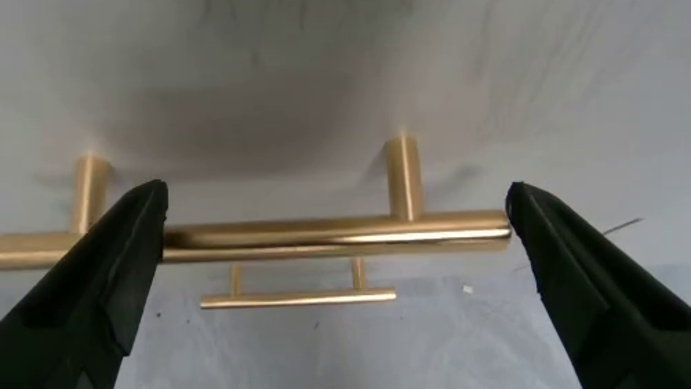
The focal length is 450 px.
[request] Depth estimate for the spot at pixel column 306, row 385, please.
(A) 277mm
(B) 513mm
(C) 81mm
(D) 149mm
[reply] B
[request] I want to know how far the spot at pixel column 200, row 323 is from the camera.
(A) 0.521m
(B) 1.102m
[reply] A
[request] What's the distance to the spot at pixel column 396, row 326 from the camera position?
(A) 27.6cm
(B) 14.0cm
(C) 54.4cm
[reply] C
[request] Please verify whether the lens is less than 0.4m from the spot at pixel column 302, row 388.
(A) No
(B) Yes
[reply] A
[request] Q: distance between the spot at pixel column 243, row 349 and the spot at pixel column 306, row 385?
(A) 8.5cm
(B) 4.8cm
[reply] A
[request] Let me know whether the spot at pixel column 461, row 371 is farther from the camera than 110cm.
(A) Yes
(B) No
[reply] B
